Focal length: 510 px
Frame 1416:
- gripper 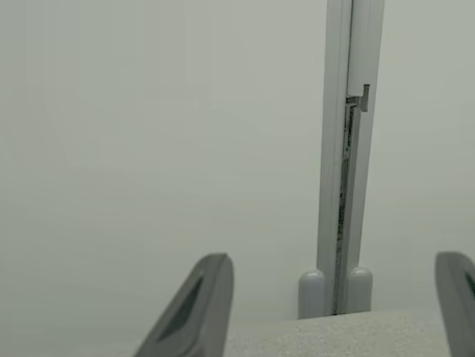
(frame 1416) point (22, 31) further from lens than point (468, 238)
No
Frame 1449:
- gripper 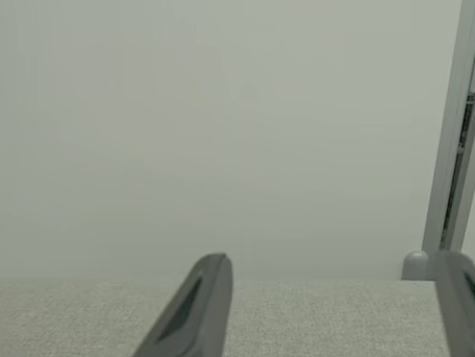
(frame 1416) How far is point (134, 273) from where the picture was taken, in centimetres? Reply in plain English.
Roughly 69.0 centimetres.
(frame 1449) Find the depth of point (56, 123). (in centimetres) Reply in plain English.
The depth is 73.7 centimetres.
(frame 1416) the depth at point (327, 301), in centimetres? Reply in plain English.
Maybe 73.3 centimetres.
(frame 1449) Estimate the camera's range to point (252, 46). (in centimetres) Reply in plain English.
67.9 centimetres, roughly.
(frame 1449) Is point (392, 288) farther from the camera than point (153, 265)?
No
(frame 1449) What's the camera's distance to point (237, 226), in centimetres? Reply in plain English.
Estimated at 76.6 centimetres.
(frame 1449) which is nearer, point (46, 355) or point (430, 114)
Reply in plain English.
It's point (46, 355).
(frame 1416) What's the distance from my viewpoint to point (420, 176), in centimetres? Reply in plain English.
69.4 centimetres from the camera.
